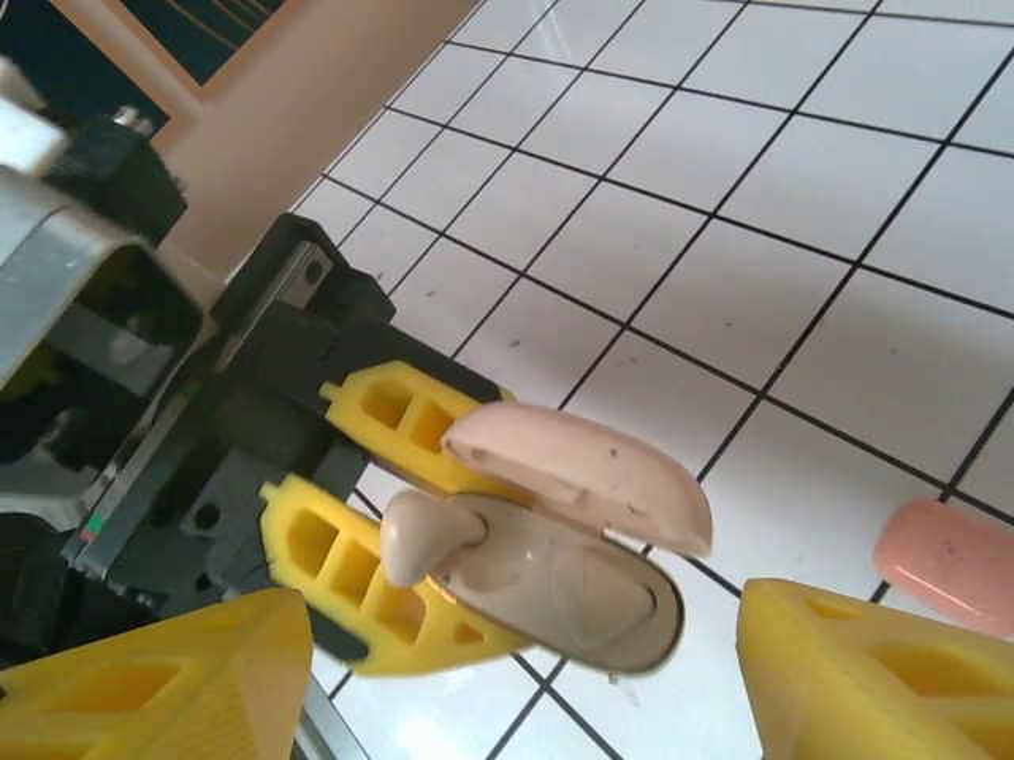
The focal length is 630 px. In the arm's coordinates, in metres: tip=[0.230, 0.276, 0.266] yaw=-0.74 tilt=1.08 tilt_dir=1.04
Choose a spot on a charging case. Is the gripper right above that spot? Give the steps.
Charging case: at (579, 594)
Where the gripper would land: (566, 643)
Gap right in the picture ≈ 0.004 m
Gap up in the picture ≈ 0.008 m
Picture right, in the arm's axes = (cos(yaw), sin(yaw)) = (cos(-0.74), sin(-0.74)) = (0.738, -0.674)
Picture up, in the arm's axes = (-sin(yaw), cos(yaw)) = (0.674, 0.738)
Move = gap right · picture right + gap up · picture up = 0.004 · (0.738, -0.674) + 0.008 · (0.674, 0.738) = (0.008, 0.003) m
Target = tip + move = (0.230, 0.276) + (0.008, 0.003) = (0.238, 0.279) m
Length of the move = √(0.008² + 0.003²) = 0.009 m
Lined up (within 0.02 m)? 0.009 < 0.02, so yes
